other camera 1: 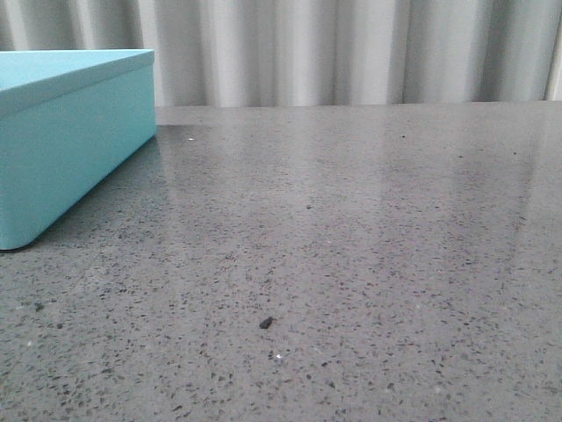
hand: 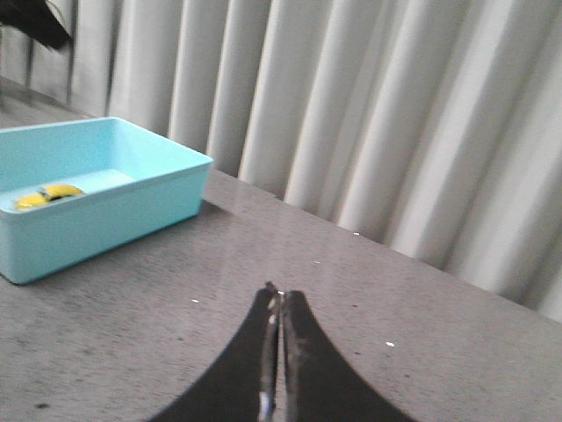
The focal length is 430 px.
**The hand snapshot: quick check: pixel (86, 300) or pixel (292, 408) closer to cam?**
pixel (292, 408)

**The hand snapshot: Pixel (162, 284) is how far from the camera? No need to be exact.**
21 in

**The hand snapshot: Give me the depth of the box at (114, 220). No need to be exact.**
22 in

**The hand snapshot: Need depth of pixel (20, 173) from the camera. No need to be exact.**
26 in

